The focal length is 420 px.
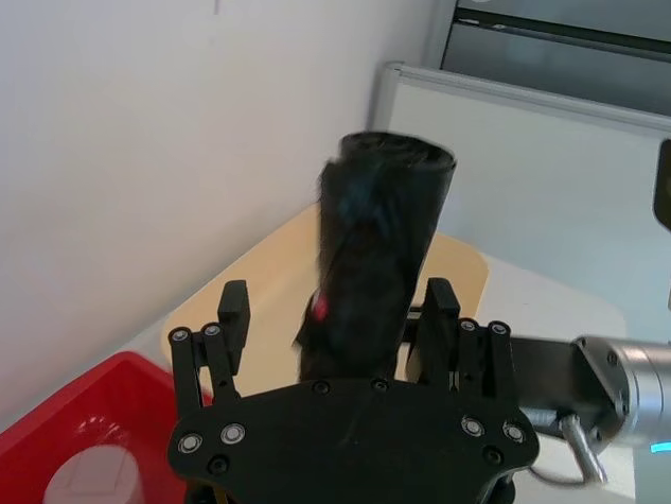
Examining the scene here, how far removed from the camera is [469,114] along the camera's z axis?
75.0 cm

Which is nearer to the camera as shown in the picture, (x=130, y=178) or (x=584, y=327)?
(x=130, y=178)

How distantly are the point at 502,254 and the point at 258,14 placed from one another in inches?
24.87

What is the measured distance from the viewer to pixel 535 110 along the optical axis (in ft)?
2.318

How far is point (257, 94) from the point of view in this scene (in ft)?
1.648

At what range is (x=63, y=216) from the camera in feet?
1.131

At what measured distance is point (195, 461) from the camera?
0.305 feet

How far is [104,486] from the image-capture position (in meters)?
0.249

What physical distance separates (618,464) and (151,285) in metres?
0.512

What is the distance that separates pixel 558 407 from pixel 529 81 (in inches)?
36.94

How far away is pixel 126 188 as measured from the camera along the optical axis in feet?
1.278

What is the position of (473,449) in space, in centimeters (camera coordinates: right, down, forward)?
(3.2, 4.6, 9.6)

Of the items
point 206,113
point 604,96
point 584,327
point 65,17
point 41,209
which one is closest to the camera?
point 65,17

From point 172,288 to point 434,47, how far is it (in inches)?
31.89

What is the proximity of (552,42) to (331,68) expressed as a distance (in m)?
0.562

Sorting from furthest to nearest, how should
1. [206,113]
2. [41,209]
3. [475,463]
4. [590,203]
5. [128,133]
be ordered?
[590,203] → [206,113] → [128,133] → [41,209] → [475,463]

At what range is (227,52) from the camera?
0.434 metres

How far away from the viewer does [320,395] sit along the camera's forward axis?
10.9 cm

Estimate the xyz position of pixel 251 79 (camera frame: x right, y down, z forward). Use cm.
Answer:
(-9.7, -19.9, 48.3)

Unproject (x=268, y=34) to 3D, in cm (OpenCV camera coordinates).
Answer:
(-7.6, -24.8, 47.8)

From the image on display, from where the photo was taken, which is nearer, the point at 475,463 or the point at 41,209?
the point at 475,463

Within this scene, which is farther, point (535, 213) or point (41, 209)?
point (535, 213)

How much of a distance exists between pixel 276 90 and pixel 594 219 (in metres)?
0.598
